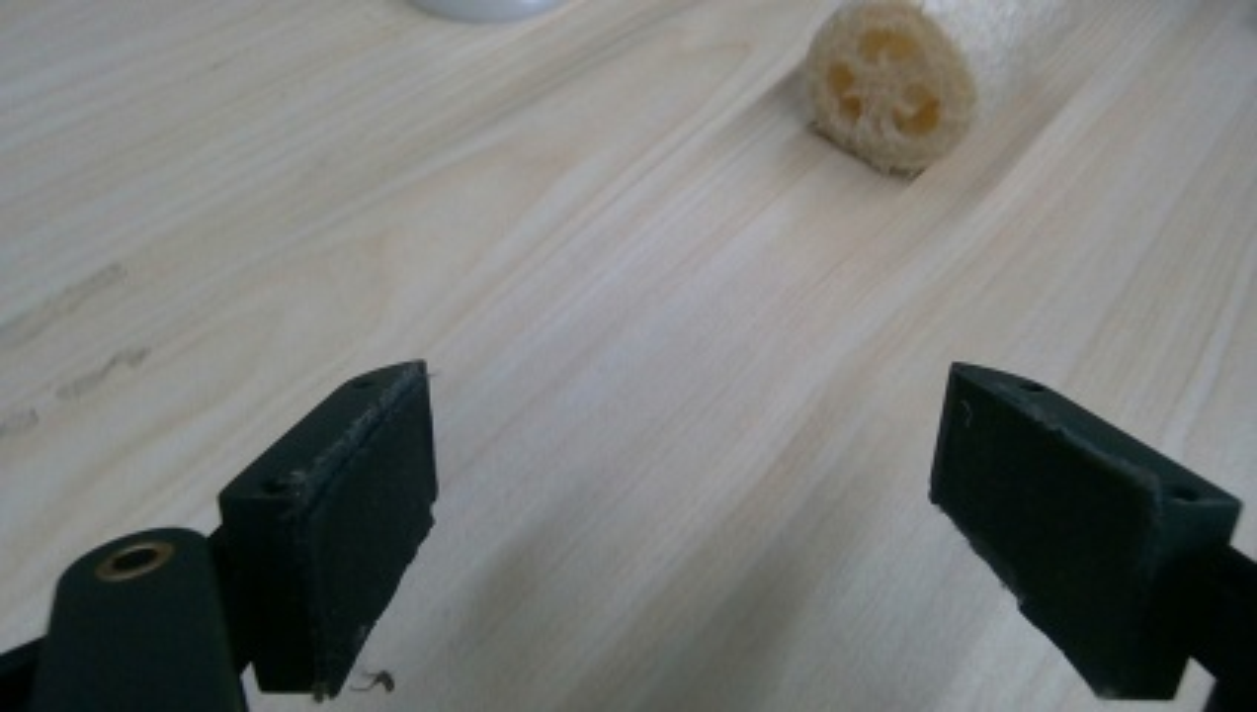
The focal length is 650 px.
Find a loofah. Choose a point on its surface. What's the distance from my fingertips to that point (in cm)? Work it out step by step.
Where the fingertips would meet: pixel (683, 399), depth ≈ 11.4 cm
Loofah: pixel (914, 66), depth ≈ 15.2 cm
Forward = object depth − fingertip depth = 15.2 − 11.4 = 3.8 cm
Right of the fingertips ≈ 5.8 cm
Down from the fingertips ≈ -7.6 cm
Total distance = √(forward² + right² + down²) = √(3.8² + 5.8² + (-7.6)²) = 10.3 cm
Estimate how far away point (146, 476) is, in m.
0.129
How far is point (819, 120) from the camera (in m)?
0.183
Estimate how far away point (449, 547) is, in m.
0.124
